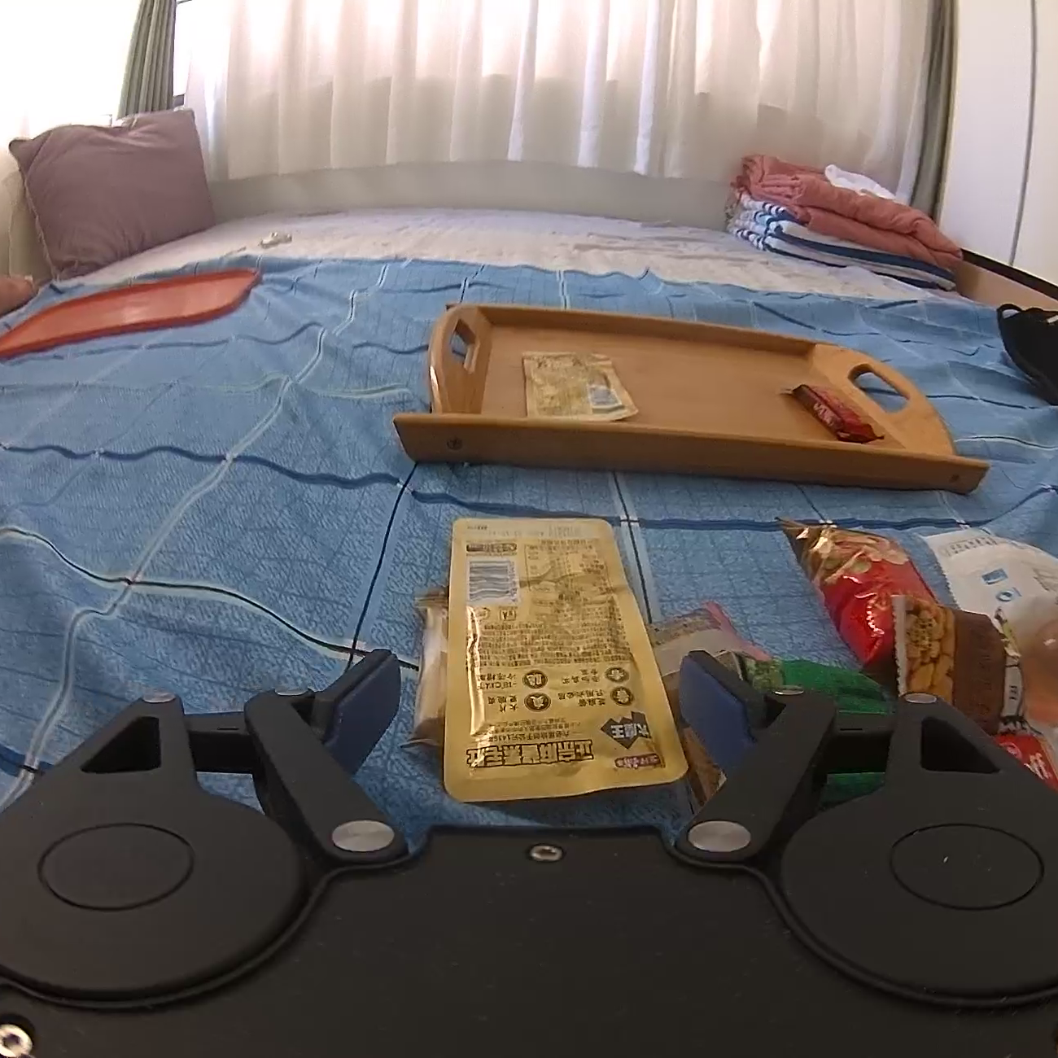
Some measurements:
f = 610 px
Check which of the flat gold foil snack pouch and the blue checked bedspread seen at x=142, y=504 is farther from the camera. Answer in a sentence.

The blue checked bedspread sits farther back.

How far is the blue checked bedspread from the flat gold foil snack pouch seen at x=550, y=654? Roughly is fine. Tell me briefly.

About 22 cm apart.

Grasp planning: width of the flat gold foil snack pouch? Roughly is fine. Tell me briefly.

Somewhere near 6 cm.

